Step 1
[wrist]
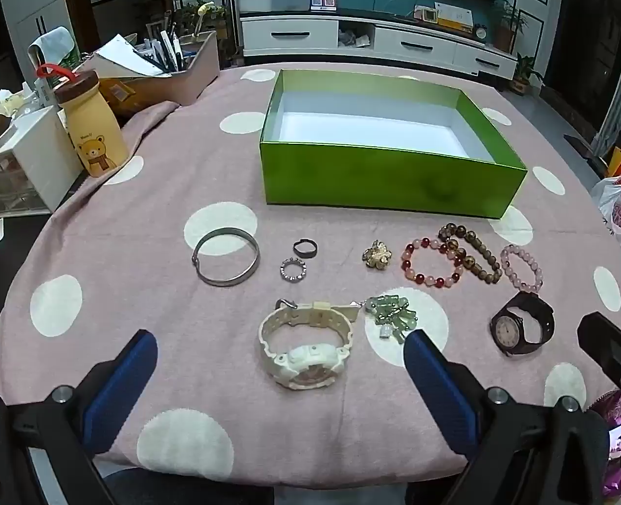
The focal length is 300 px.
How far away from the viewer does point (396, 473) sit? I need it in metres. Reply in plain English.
Estimated at 0.158 m.

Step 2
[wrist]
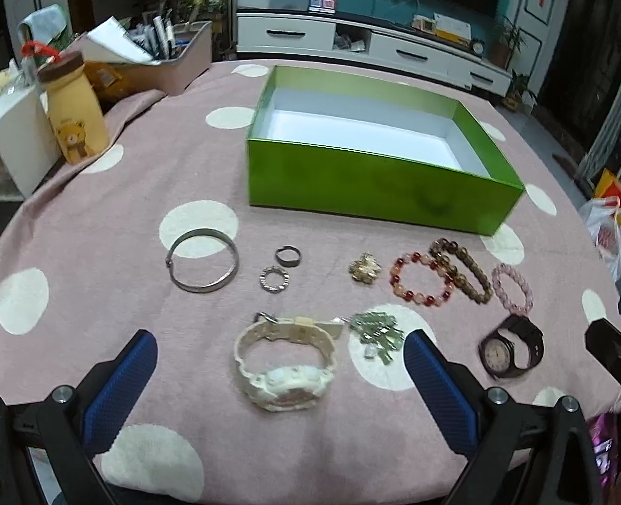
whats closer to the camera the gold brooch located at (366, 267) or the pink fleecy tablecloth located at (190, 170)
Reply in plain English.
The closer one is the gold brooch.

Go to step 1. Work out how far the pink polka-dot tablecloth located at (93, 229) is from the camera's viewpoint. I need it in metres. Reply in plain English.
I'd say 0.270 m.

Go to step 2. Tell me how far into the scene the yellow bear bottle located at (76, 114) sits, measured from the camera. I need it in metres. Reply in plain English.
0.245 m from the camera.

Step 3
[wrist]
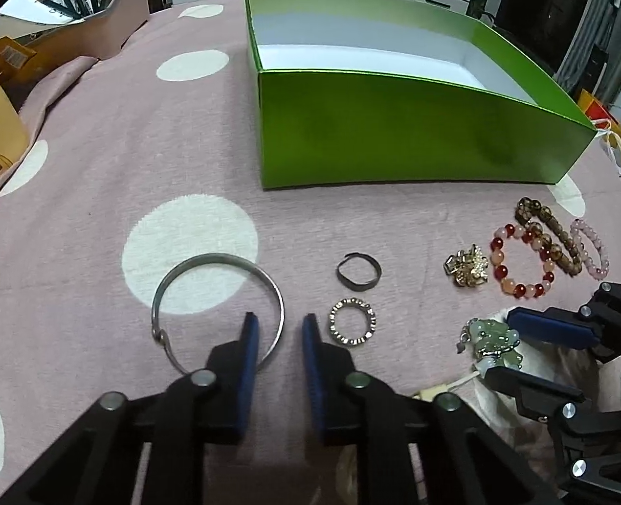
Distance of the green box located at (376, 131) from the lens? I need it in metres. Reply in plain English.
It's roughly 0.137 m from the lens.

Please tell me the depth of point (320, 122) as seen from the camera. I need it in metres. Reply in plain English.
0.127 m.

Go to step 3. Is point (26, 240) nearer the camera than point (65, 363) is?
No

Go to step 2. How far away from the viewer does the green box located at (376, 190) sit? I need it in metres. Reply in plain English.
The camera is 0.258 m from the green box located at (376, 190).

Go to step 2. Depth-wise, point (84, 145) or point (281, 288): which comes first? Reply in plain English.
Point (281, 288) is closer.

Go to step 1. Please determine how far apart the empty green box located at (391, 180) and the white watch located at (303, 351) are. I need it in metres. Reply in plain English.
Roughly 0.179 m.

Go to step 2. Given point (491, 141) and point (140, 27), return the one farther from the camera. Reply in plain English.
Point (140, 27) is further.

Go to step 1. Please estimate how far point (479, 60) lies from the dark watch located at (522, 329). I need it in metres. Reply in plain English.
approx 2.271 m

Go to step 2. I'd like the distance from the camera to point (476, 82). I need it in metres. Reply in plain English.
Roughly 1.721 m from the viewpoint.

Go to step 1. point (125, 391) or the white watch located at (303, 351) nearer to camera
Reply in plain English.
Should be point (125, 391).

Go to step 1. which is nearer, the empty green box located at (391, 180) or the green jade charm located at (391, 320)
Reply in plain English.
The closer one is the green jade charm.

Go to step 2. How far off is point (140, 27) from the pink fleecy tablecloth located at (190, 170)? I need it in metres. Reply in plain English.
Around 0.398 m, point to point.

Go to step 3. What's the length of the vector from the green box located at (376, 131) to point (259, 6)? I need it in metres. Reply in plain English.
I'd say 0.204 m.

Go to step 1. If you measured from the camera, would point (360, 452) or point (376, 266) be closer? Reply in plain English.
Point (360, 452) is closest.

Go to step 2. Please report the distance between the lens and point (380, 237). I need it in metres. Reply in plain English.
Close to 0.275 m.

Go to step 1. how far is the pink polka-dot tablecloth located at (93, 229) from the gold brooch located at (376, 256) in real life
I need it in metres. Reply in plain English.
Best guess: 0.298 m.

